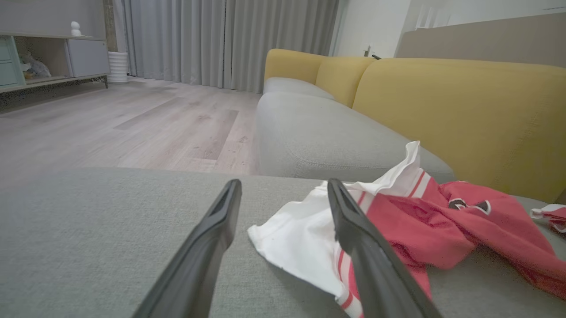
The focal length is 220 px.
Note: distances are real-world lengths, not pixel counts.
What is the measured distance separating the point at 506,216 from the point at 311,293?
0.737ft

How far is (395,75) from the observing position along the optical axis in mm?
1119

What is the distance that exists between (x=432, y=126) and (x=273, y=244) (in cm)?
87.9

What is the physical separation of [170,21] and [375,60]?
2.937m

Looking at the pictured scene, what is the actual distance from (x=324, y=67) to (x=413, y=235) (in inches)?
95.81

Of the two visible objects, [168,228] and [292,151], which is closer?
[168,228]

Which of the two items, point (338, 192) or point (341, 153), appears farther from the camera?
point (341, 153)

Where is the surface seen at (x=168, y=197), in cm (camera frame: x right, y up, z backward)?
(-14.7, -3.7, -27.5)

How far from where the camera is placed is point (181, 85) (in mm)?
3051

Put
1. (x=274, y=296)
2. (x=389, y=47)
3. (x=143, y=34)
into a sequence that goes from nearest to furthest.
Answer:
(x=274, y=296)
(x=389, y=47)
(x=143, y=34)

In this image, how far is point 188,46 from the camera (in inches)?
121.32

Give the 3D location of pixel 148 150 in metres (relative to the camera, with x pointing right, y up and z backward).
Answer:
(-0.734, 0.098, -1.167)

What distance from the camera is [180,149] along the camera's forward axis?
1.236 meters

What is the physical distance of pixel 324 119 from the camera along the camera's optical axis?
32.97 inches

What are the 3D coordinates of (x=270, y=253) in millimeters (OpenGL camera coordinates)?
(-12, -81, -206)

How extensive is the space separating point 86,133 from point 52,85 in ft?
5.027

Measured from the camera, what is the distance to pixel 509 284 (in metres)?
0.211

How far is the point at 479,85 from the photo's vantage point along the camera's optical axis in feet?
2.188

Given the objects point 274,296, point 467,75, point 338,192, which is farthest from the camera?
point 467,75

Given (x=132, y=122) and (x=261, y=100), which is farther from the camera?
(x=132, y=122)

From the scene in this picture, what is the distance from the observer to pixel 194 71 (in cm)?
323.2

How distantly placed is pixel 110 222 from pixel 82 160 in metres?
1.085

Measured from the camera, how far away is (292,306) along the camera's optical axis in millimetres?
167
